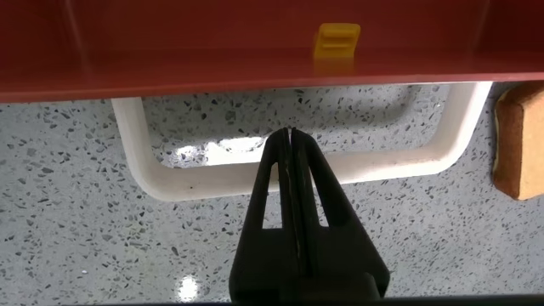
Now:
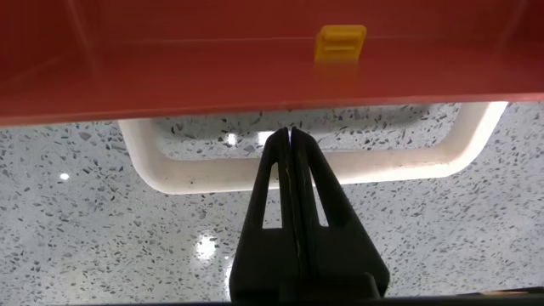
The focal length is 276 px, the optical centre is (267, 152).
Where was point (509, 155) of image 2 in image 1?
[458, 219]
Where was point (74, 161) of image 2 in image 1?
[95, 258]
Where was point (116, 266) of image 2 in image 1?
out of view
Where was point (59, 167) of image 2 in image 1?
[81, 264]
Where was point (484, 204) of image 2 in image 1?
[445, 257]
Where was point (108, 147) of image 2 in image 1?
[127, 244]
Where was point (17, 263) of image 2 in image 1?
out of view
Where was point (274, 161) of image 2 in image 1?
on the gripper
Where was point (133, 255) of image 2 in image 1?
out of view
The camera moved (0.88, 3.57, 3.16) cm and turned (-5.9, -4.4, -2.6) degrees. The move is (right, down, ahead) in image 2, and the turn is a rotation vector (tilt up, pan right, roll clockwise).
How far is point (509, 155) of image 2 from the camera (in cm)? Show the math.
Match in image 1: (458, 219)
Lens distortion: small
With the camera's turn undone = (458, 219) rotated by (5.9, 4.4, 2.6) degrees = (484, 202)
Disparity in y = 202 - 155 = 47 px
Pixels from centre = 202 - 152 = 50 px
Depth = (focal length * move down - pixels from centre * move ahead) / disparity = (276 * 3.57 - 50 * 3.16) / 47 = (985.32 - 158) / 47 = 827.32 / 47 = 17.6 cm
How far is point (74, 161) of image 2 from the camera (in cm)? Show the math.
Match in image 1: (95, 258)
Lens distortion: small
With the camera's turn undone = (95, 258) rotated by (5.9, 4.4, 2.6) degrees = (124, 216)
Disparity in y = 216 - 161 = 55 px
Pixels from centre = 216 - 152 = 64 px
Depth = (focal length * move down - pixels from centre * move ahead) / disparity = (276 * 3.57 - 64 * 3.16) / 55 = (985.32 - 202.24) / 55 = 783.08 / 55 = 14.2 cm
